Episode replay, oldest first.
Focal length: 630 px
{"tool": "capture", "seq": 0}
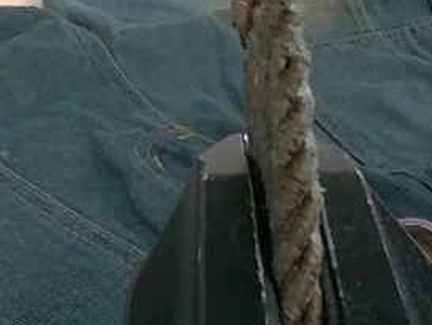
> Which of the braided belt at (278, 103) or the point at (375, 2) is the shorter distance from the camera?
braided belt at (278, 103)
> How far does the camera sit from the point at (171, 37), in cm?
37.4
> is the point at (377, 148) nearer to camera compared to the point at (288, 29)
no
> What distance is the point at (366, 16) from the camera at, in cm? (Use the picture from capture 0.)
44.3
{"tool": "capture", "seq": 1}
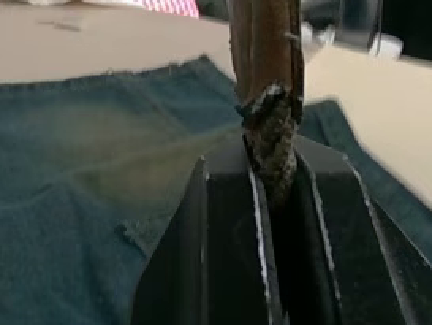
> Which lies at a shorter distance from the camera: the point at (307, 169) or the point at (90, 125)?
point at (307, 169)
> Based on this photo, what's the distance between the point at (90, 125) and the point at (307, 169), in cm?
36.4
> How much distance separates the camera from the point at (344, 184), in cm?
7.5
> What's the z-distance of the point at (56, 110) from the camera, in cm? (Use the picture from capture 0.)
30.4
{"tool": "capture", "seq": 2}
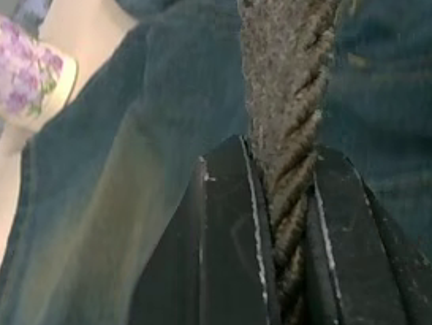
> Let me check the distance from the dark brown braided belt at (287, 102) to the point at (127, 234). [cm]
23.3
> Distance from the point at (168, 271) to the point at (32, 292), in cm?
31.7
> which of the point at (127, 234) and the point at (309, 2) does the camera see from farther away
point at (127, 234)
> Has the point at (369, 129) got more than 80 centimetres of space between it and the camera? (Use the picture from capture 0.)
no
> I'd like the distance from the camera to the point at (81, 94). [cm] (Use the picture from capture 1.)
47.1
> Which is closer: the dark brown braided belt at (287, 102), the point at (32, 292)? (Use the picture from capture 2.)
dark brown braided belt at (287, 102)
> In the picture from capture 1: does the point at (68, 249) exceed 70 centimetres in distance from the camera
no
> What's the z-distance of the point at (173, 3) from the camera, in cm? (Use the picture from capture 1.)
99.0
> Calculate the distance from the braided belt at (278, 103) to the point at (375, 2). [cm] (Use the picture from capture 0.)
41.7
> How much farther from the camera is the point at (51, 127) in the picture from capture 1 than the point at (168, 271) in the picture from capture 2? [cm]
35.1
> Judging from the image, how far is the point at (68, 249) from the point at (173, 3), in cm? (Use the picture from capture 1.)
75.1
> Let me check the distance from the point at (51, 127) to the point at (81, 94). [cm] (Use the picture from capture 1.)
6.0
